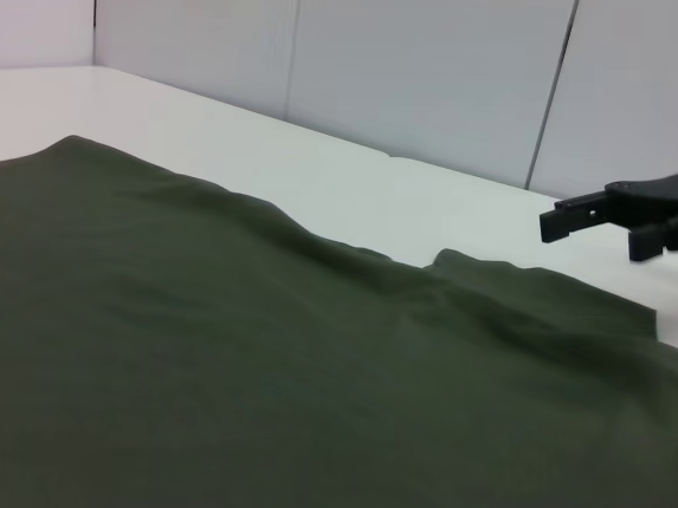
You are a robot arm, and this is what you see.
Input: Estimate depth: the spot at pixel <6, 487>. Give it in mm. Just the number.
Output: 303
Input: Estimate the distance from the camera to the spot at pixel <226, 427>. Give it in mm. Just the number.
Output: 362
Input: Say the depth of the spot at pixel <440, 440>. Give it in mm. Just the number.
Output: 381
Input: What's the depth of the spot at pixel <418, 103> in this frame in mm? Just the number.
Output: 975
